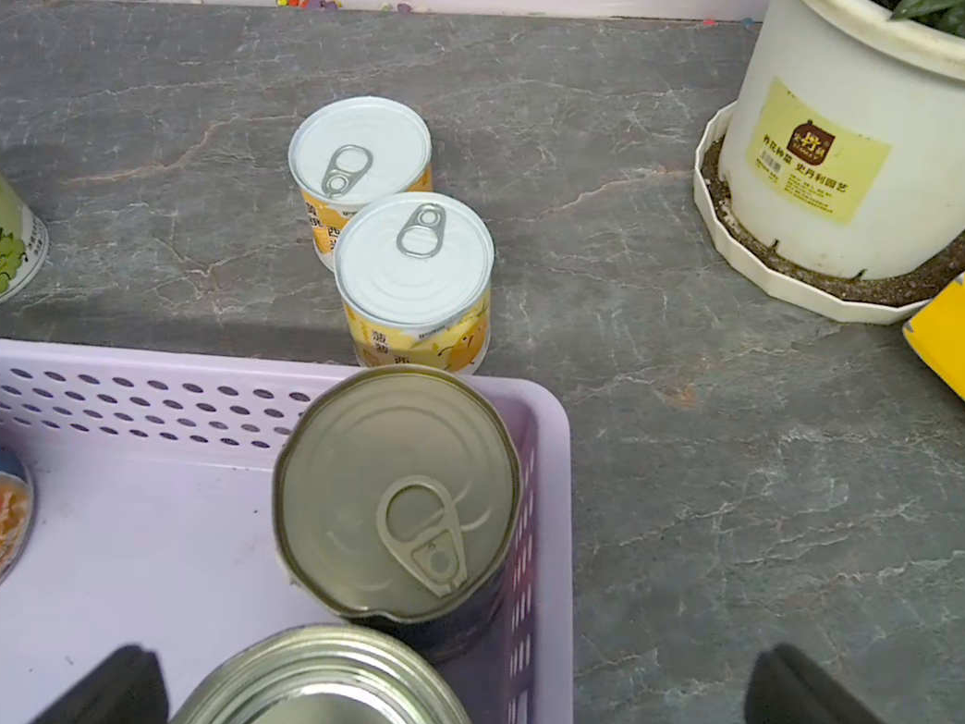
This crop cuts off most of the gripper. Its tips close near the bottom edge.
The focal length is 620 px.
[INFO] the silver-topped can at (398, 488) lateral side vs the fingertips: Left.
[INFO] TCP lateral offset to the yellow can at (417, 249): Left 1.7 cm.
